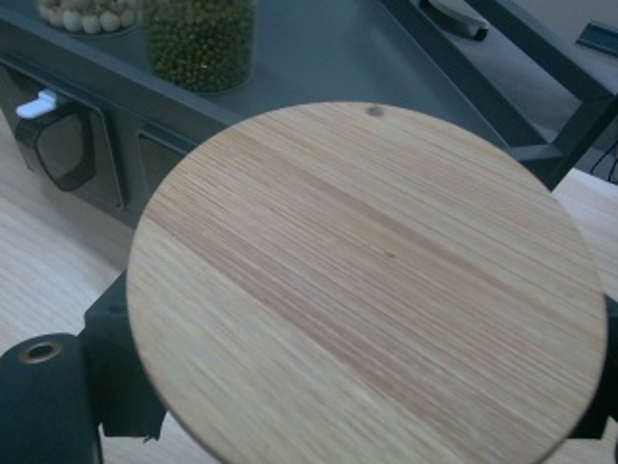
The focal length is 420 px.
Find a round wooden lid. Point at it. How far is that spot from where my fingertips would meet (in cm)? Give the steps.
Where the fingertips would meet: at (331, 256), depth ≈ 11.2 cm
Round wooden lid: at (367, 290), depth ≈ 6.8 cm
Forward = object depth − fingertip depth = 6.8 − 11.2 = -4.4 cm
Right of the fingertips ≈ 0.2 cm
Down from the fingertips ≈ 0.3 cm
Distance = √(forward² + right² + down²) = √((-4.4)² + 0.2² + 0.3²) = 4.4 cm
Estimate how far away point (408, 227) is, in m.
0.08
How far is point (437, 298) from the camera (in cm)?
6.8
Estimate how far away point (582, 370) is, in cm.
6.1
